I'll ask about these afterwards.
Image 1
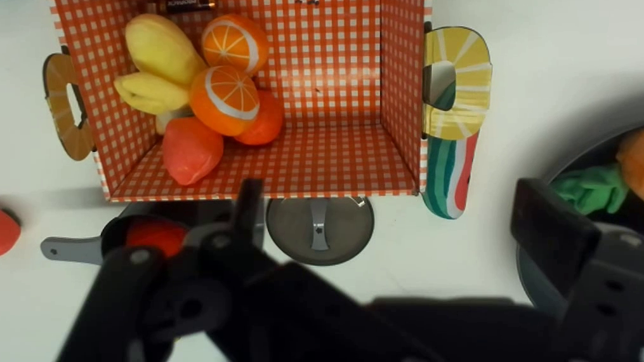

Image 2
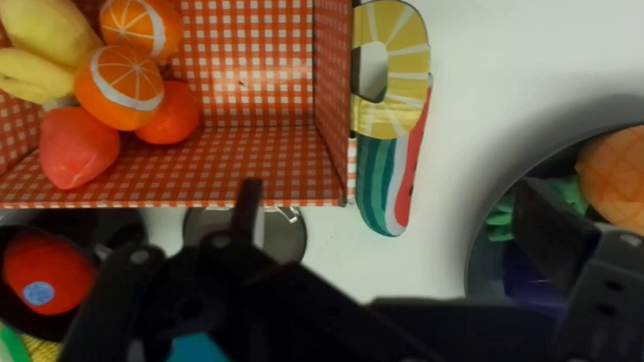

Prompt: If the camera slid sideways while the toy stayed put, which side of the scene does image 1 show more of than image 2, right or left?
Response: left

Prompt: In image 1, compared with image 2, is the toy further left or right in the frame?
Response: right

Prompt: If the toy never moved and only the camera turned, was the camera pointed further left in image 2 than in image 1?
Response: no

